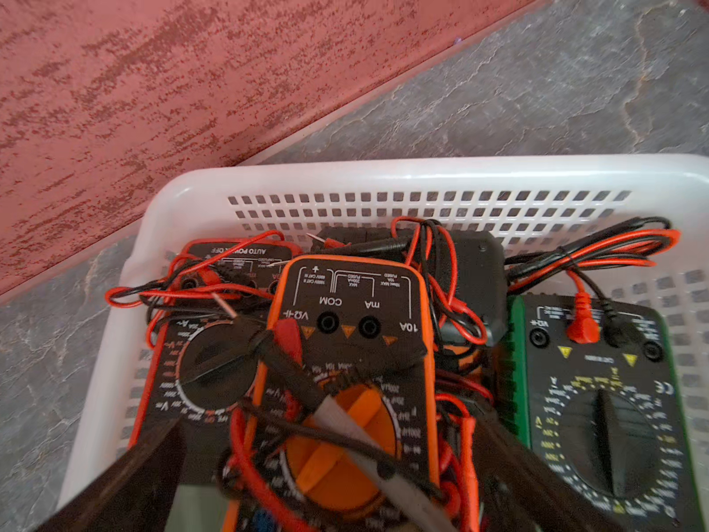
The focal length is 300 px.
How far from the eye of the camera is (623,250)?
0.632 ft

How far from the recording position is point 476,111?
32.0cm

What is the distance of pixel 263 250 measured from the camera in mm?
190

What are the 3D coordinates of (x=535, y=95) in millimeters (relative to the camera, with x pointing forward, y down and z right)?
(320, -162, 180)

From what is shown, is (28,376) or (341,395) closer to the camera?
(341,395)

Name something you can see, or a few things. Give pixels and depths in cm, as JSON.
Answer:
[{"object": "basket", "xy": [409, 177], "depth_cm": 18.4}]

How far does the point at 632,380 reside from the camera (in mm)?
167

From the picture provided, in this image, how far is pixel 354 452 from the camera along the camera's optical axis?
98 mm

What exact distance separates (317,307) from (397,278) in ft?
0.14

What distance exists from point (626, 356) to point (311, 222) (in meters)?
0.19

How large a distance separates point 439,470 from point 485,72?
358 millimetres

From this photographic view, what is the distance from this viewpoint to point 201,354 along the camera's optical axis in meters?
0.16

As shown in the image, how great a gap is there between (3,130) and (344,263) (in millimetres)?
285

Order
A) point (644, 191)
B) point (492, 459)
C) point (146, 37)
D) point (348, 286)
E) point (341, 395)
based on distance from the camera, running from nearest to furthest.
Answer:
point (492, 459) < point (341, 395) < point (348, 286) < point (644, 191) < point (146, 37)

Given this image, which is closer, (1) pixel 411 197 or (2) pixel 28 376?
(1) pixel 411 197

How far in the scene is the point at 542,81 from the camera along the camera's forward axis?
0.32 m

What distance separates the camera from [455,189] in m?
0.19

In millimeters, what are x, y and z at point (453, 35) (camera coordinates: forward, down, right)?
(365, -256, 115)
